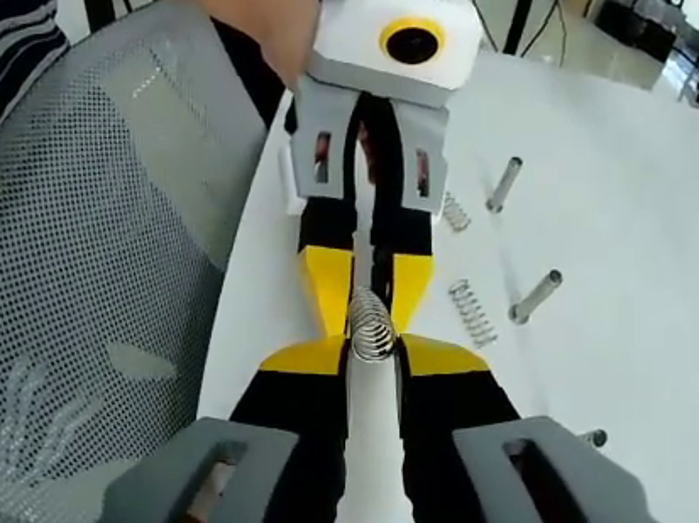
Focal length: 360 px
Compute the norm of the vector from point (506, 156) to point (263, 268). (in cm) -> 29.8 cm
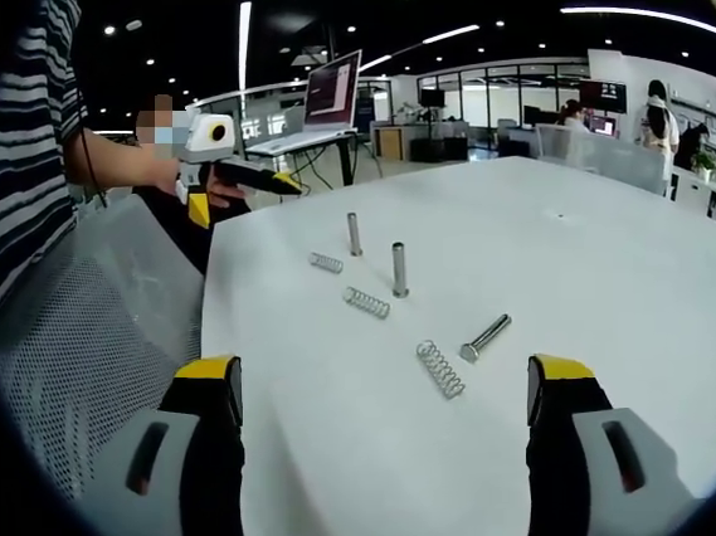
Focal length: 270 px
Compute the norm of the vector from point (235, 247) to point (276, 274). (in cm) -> 17.4 cm
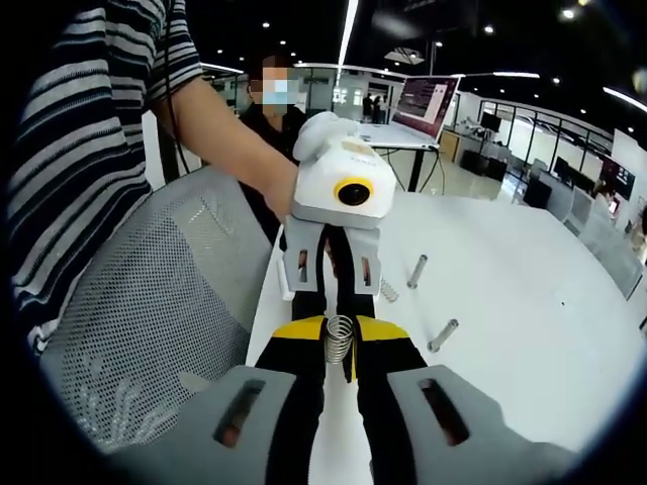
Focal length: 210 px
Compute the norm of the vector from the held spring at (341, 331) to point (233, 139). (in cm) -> 21.8 cm
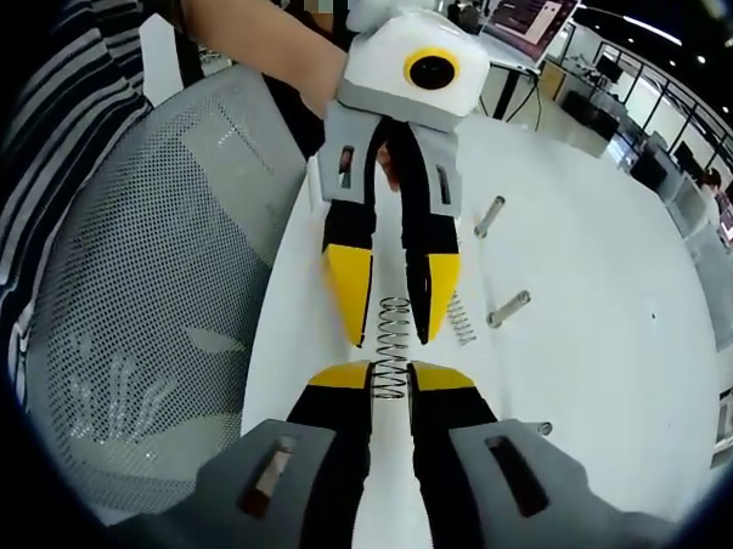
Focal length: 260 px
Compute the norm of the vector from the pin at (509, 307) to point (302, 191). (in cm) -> 26.8 cm
